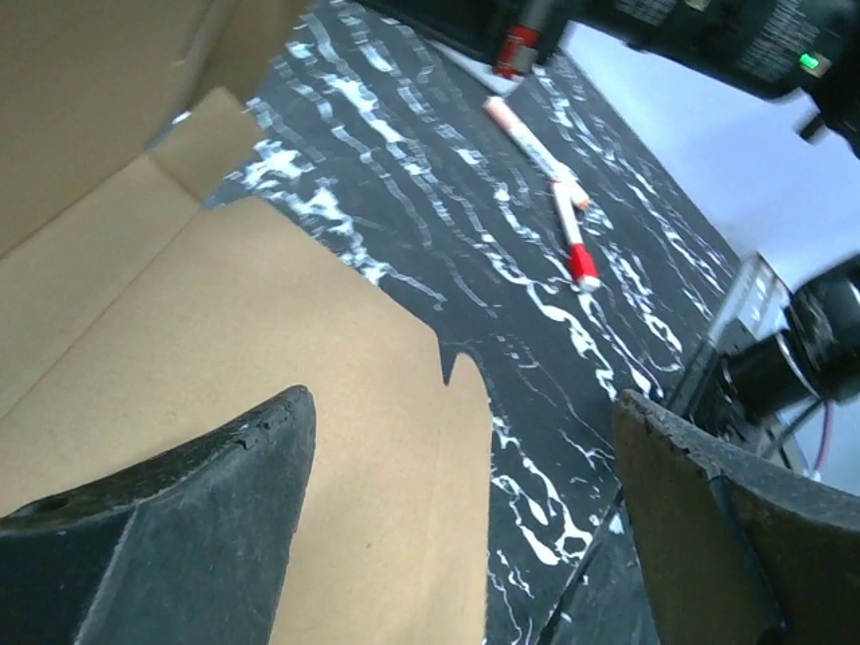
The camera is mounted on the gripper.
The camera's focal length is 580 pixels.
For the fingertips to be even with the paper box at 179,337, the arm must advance 68 mm.
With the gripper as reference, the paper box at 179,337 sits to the left.
